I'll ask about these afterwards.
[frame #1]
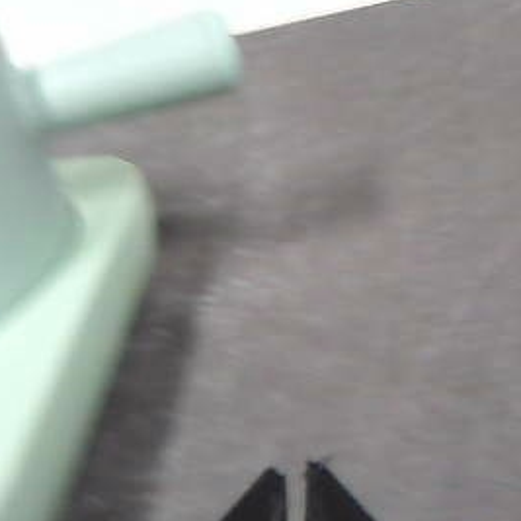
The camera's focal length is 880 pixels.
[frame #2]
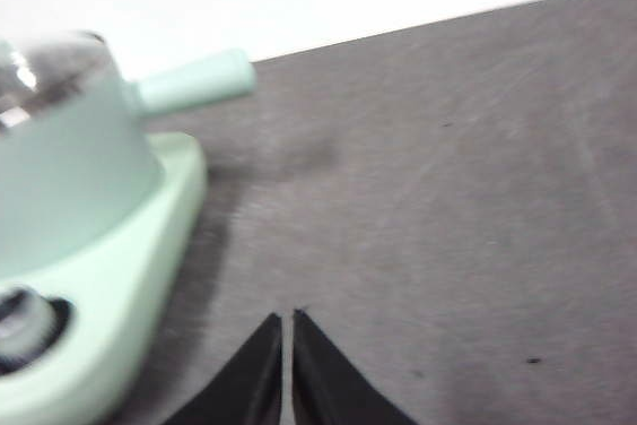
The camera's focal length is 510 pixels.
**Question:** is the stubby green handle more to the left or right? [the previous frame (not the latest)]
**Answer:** left

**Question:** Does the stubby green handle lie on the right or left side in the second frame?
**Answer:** left

